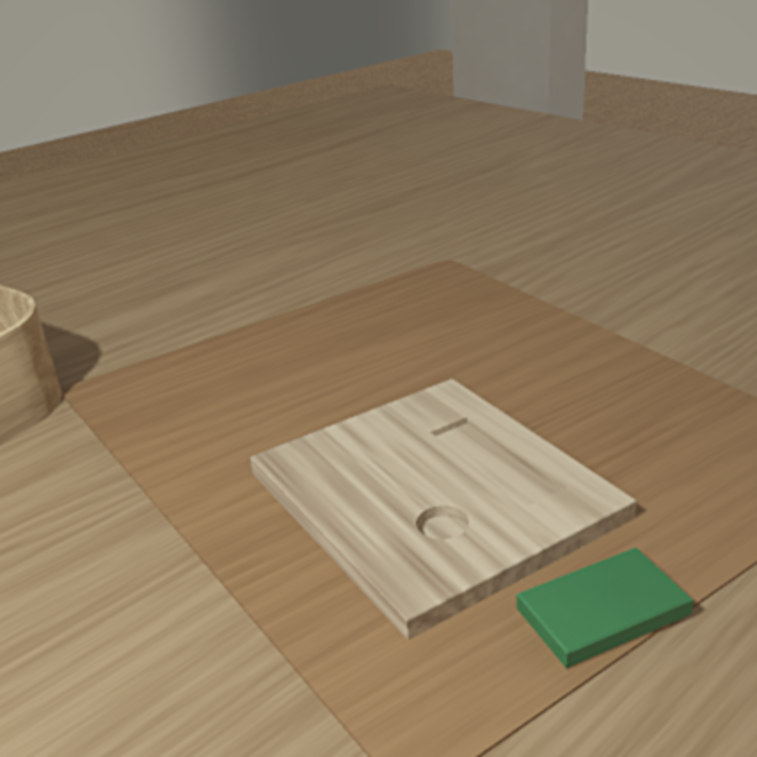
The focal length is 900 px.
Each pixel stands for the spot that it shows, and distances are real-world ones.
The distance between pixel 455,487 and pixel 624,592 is 0.091 m.
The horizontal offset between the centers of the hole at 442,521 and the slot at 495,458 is 0.051 m.
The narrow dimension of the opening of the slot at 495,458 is 0.022 m.
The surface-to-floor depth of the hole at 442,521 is 0.006 m.
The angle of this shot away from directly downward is 61 deg.
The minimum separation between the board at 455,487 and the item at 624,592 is 0.012 m.
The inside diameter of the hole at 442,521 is 0.022 m.
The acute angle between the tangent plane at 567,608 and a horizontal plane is 0 deg.
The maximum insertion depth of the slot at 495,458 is 0.004 m.
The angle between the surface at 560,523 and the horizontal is 0 deg.
